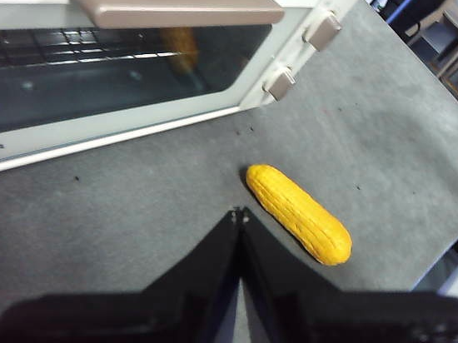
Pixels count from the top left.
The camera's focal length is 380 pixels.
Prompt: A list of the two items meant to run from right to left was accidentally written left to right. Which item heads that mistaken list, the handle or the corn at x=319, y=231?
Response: the handle

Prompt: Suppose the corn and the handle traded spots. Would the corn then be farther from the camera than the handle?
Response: no

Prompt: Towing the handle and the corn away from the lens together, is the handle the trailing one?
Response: yes

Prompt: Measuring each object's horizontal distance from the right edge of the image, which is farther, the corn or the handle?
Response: the handle

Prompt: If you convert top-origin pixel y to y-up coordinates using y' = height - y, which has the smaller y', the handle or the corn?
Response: the corn

